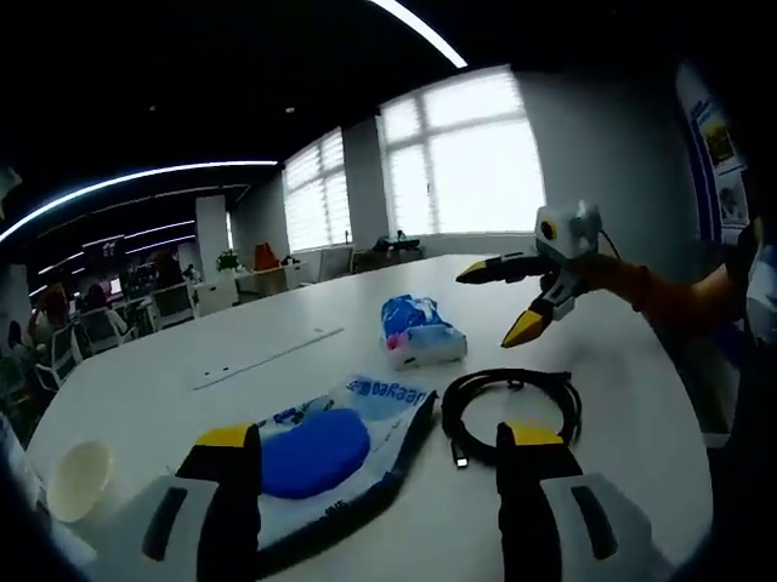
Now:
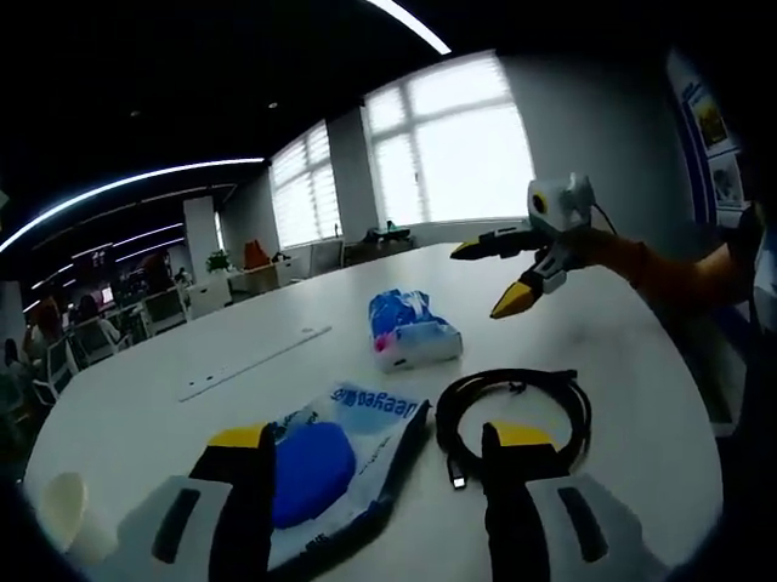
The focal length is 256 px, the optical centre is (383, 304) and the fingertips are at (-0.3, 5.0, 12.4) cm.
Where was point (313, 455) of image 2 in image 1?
[330, 436]
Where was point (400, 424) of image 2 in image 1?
[410, 411]
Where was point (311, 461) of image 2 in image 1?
[329, 440]
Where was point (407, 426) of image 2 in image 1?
[416, 412]
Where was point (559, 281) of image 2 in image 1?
[567, 308]
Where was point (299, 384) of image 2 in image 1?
[314, 376]
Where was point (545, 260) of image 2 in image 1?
[554, 287]
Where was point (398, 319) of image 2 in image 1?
[409, 321]
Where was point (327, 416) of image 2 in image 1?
[343, 403]
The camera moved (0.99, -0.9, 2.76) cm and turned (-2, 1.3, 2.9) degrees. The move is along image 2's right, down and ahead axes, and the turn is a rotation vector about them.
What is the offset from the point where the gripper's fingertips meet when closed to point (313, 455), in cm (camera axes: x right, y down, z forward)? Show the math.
Same point in image 1: (330, 436)
Lens distortion: too large to triangulate
Estimated depth ≈ 15.3 cm
Right of the camera ≈ -4.9 cm
Down from the camera ≈ 10.6 cm
From the fingertips = (right, down, depth) - fingertips = (-4.9, 10.6, 15.3) - (-0.3, 5.0, 12.4) = (-4.6, 5.6, 2.9) cm
Would closing now pinch that exact spot? no
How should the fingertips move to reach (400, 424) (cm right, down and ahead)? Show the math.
Same point in image 1: (410, 411)
Lens distortion: too large to triangulate
Estimated depth ≈ 16.8 cm
Right of the camera ≈ 1.2 cm
Down from the camera ≈ 8.6 cm
From the fingertips = (right, down, depth) - fingertips = (1.2, 8.6, 16.8) - (-0.3, 5.0, 12.4) = (1.5, 3.6, 4.4) cm
Would closing now pinch that exact spot? no
